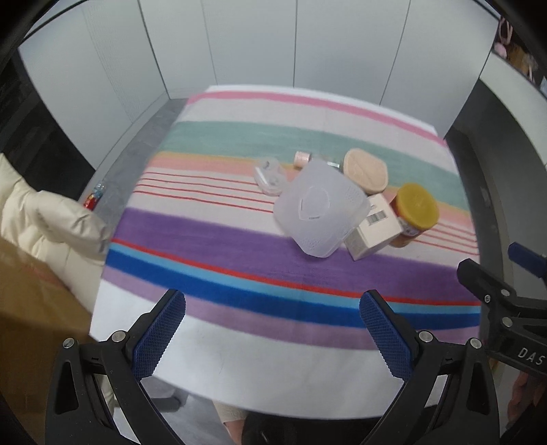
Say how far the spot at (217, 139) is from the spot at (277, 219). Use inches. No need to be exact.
~7 in
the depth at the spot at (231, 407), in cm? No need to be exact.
~17 cm
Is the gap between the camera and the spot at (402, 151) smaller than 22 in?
yes
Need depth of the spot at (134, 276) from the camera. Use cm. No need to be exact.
~22 cm
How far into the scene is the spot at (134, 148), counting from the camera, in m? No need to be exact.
~0.98 m
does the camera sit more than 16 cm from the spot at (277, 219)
yes
